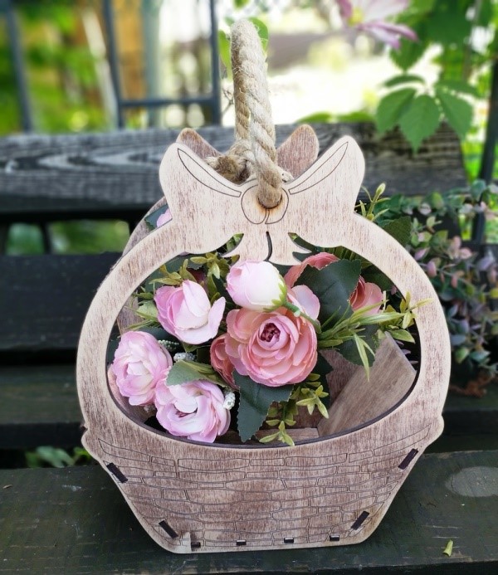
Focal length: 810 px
Q1. What's the actual width across the artificial flower bouquet?
1. 0.114 metres
2. 0.170 metres
A1. 2.

Q2. Grasp planning: width of the flower basket at (322, 451)?
1. 0.210 metres
2. 0.142 metres
3. 0.065 metres
4. 0.096 metres
A2. 1.

Q3. How long is the rope loop physically?
1. 0.046 metres
2. 0.098 metres
A3. 2.

Q4. In the real world, how long is the wooden bow engraving at (246, 209)?
1. 0.193 metres
2. 0.025 metres
3. 0.049 metres
4. 0.097 metres
A4. 4.

